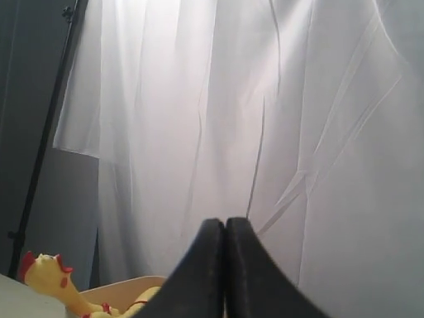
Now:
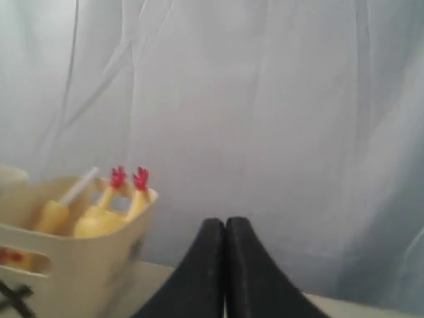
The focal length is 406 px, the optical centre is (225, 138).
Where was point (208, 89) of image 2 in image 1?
[382, 224]
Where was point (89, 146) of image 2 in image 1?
hidden
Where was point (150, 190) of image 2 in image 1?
out of view
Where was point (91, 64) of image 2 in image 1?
[268, 192]
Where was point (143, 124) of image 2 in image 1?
[313, 253]
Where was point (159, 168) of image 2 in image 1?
[328, 300]
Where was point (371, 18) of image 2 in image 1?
out of view
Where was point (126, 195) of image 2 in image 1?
out of view
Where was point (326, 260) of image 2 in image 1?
out of view
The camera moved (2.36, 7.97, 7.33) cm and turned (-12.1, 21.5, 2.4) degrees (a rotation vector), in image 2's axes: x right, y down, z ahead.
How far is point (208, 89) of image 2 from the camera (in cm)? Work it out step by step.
Same point in image 1: (382, 224)
Lens distortion: small
Corrected for the turn = (382, 224) rotated by (12.1, -21.5, -2.4) degrees = (222, 130)
Disparity in y = 130 - 89 = 41 px
Pixels from centre = 130 - 138 = -8 px
Depth = (focal length * move down - pixels from centre * move ahead) / disparity = (406 * 7.97 - (-8) * 7.33) / 41 = (3235.82 - (-58.64)) / 41 = 3294.46 / 41 = 80.4 cm
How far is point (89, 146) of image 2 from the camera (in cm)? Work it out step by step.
Same point in image 1: hidden, so can't triangulate
Depth ≈ 85.1 cm
